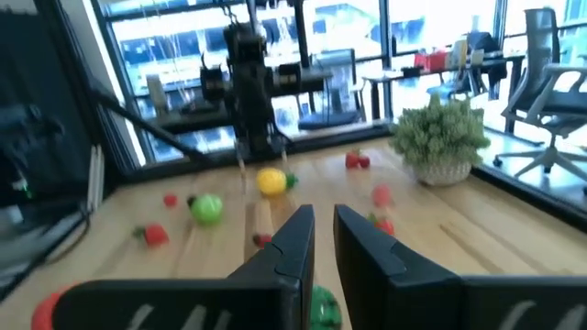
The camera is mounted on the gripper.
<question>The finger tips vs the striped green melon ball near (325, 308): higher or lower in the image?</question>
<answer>The finger tips are higher in the image.</answer>
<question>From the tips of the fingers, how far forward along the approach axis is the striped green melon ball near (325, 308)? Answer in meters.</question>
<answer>Projected onto the approach axis, the distance from the fingertips to the striped green melon ball near (325, 308) comes to 0.126 m.</answer>
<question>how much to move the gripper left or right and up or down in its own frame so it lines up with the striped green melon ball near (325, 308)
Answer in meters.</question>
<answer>Aligning the claw with the striped green melon ball near (325, 308) in the gripper frame takes 0.017 m to the right and 0.175 m down.</answer>
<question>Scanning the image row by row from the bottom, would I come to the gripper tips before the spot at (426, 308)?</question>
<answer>No.</answer>
